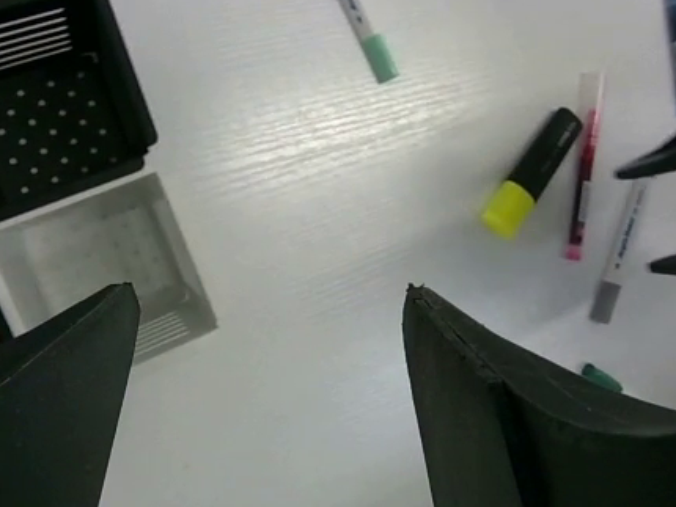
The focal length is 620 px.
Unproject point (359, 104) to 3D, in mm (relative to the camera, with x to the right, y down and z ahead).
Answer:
(13, -98, 402)

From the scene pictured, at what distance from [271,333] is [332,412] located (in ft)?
0.223

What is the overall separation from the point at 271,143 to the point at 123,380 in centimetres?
26.2

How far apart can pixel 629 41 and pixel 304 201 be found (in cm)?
28.9

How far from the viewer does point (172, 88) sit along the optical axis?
1.178ft

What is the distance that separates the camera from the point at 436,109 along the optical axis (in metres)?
0.422

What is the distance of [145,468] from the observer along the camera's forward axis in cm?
36.7

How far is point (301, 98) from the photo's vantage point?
38.8 centimetres

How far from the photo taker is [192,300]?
34.1 cm

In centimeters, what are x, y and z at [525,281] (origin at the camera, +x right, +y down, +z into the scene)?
(13.4, 2.0, 45.5)

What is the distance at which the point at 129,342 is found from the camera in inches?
5.72

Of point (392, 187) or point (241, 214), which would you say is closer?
point (241, 214)

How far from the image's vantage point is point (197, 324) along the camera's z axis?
0.288 m

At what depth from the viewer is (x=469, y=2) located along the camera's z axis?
42.7 cm

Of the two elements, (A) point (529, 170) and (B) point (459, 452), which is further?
(A) point (529, 170)

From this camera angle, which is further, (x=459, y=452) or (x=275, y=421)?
(x=275, y=421)

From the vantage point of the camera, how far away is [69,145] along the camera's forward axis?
13.35 inches

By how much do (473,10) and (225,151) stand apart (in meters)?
0.203

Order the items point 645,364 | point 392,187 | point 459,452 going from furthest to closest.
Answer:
point 645,364, point 392,187, point 459,452

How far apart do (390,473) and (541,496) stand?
0.373m

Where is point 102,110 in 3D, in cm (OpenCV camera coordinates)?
(-13.6, -8.3, 34.4)

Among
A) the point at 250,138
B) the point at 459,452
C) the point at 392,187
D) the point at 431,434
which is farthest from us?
the point at 392,187

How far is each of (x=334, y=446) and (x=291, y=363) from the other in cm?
6.4
